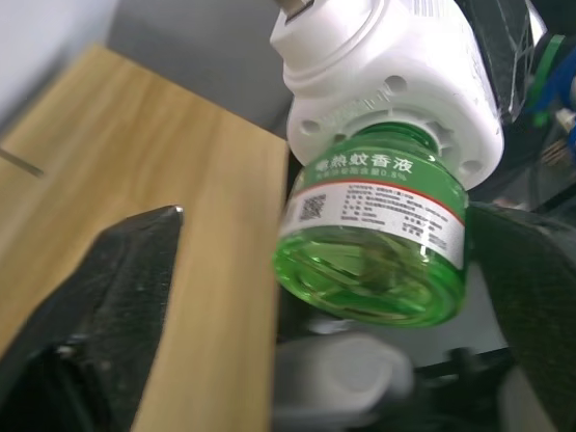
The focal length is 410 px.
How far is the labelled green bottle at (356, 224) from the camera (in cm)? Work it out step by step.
Actual size: about 3.9 cm
Edges: (284, 222), (463, 227)
Size in pixels = sqrt((463 - 284)^2 + (227 - 222)^2) = 179 px
Depth = focal length * actual size / size in pixels = 410 * 3.9 / 179 = 8.9 cm
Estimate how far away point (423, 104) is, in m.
0.103
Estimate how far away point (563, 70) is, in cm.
29.6
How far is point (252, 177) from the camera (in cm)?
48.9
